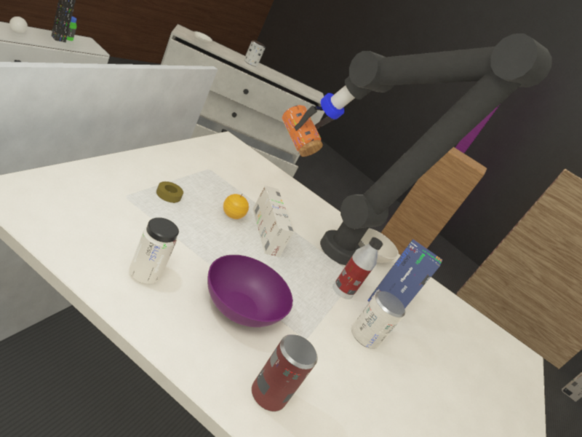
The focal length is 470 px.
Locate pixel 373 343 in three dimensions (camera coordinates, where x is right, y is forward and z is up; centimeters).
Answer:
(17.7, 99.7, -26.7)

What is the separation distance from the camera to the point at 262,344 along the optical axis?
875 mm

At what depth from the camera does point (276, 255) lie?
3.695ft

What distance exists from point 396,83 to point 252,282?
0.593 m

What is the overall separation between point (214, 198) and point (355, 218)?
0.368 m

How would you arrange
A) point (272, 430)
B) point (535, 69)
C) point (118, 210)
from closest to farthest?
point (272, 430), point (535, 69), point (118, 210)

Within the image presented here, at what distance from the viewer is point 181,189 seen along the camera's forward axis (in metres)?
1.138

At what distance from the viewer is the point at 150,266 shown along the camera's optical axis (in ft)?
2.739

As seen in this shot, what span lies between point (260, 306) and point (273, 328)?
0.056m

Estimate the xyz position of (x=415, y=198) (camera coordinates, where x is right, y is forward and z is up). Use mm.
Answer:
(587, 2201, 95)

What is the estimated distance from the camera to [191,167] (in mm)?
1288

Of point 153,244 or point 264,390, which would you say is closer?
point 264,390

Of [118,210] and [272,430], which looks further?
[118,210]

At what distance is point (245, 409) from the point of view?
0.744m

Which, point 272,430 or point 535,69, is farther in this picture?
point 535,69

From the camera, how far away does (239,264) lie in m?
0.970

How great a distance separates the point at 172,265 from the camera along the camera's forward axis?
936mm

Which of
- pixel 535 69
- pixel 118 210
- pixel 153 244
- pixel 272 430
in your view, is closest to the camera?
pixel 272 430

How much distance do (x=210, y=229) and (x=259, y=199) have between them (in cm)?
18.8

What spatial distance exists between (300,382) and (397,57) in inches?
30.79

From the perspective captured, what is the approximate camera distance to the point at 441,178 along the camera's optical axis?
83.54 inches

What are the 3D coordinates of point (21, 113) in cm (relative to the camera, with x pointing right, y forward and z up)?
(-60.0, 103.6, 23.4)

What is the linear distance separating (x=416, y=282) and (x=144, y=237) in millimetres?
624
